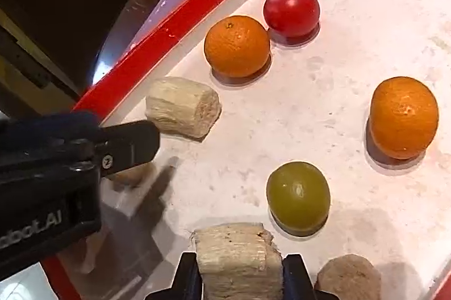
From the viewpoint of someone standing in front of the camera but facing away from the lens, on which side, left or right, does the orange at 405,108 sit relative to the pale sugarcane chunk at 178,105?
Right.

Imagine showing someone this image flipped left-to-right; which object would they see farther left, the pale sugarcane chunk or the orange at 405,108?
The orange.

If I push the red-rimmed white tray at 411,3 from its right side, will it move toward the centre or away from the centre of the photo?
Toward the centre.

